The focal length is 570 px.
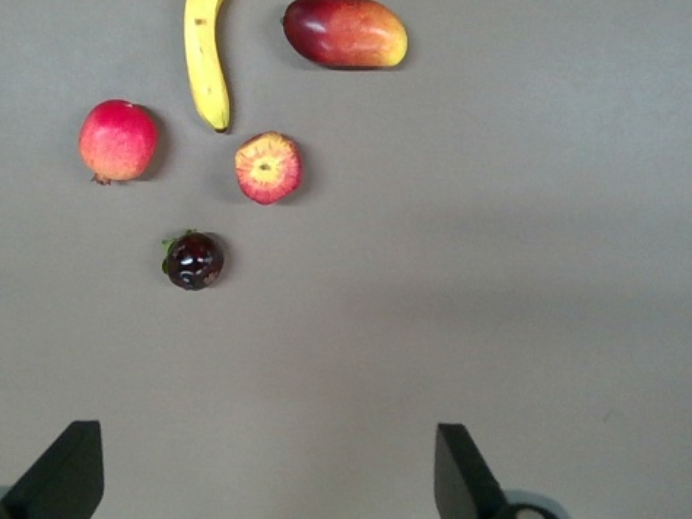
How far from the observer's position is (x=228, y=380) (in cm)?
64.8

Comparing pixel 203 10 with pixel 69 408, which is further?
pixel 69 408

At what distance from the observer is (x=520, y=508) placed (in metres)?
0.12

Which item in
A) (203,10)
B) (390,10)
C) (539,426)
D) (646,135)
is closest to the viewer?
(203,10)

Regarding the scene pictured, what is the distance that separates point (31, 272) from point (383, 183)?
405 mm

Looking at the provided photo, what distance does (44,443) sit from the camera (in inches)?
25.77

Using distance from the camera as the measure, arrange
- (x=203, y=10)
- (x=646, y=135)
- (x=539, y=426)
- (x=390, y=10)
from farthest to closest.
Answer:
(x=539, y=426) → (x=646, y=135) → (x=390, y=10) → (x=203, y=10)

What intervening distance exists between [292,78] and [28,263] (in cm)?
35.9

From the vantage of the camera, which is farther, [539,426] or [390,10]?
[539,426]

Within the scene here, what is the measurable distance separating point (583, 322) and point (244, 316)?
37.7 centimetres

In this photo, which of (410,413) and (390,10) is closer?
(390,10)

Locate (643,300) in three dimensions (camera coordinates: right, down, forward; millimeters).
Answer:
(325, 44, 647)

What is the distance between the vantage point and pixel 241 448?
666 millimetres

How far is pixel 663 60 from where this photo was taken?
594 mm

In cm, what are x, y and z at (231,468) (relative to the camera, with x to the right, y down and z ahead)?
(-13.7, 24.8, 67.1)

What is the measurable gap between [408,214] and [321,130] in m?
0.13

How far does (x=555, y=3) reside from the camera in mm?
578

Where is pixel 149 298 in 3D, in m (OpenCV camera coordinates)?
(-0.221, 0.044, 0.623)

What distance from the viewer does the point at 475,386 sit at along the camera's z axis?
661 millimetres

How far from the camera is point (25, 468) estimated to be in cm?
66.0

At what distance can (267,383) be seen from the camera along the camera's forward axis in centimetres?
65.0

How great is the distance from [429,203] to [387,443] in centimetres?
28.3

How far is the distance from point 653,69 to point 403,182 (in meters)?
0.28
